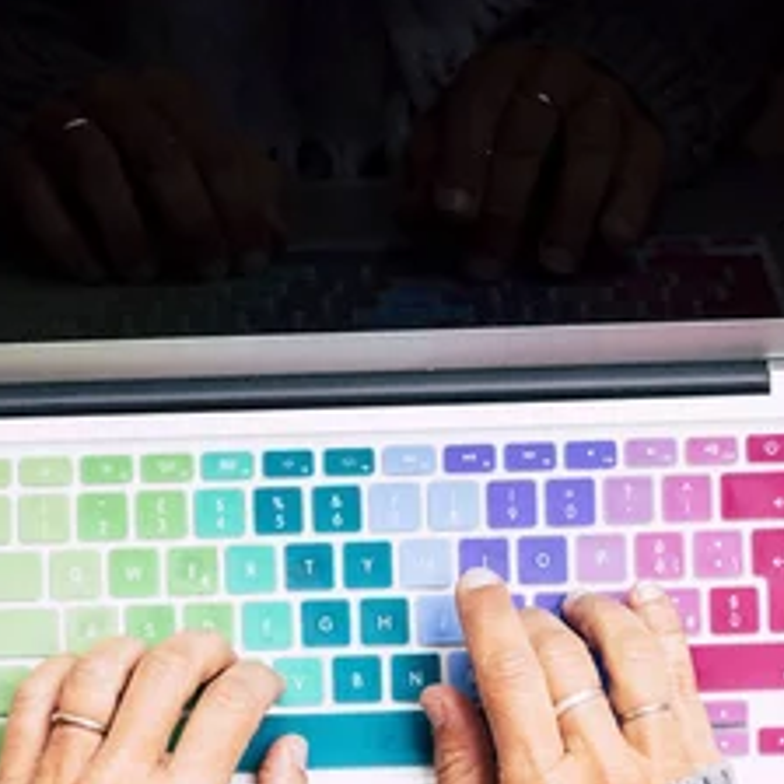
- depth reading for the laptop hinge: 83.1 cm
